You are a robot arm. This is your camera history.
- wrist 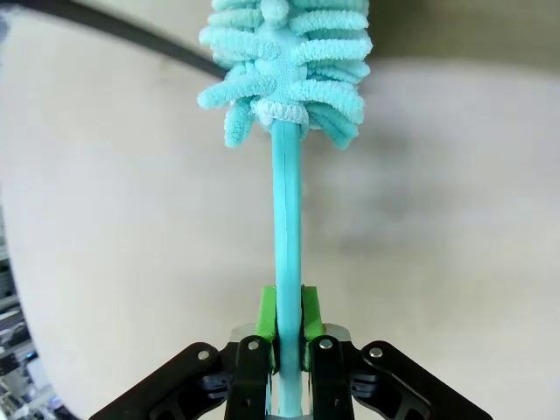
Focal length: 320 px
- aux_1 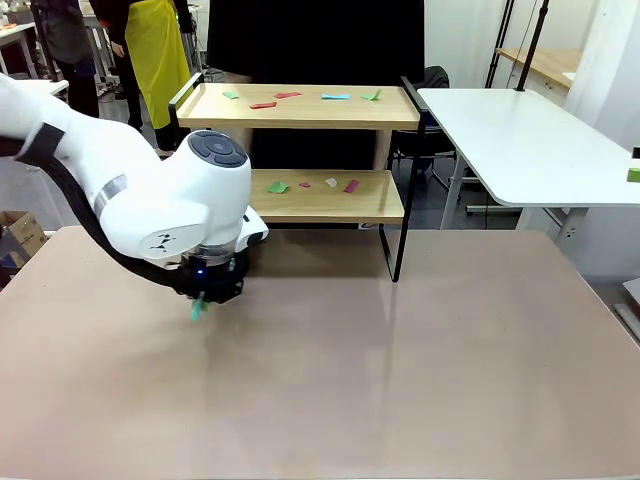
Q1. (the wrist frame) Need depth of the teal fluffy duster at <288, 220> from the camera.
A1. 0.119 m.

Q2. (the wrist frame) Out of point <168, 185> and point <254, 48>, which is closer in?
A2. Point <254, 48>.

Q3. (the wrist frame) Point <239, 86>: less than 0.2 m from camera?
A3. Yes.

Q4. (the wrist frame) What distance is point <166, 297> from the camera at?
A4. 0.231 m.

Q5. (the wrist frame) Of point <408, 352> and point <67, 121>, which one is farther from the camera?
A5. Point <67, 121>.

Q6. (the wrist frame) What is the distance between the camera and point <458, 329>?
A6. 0.169 m.

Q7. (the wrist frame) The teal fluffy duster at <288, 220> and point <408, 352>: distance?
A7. 0.132 m.

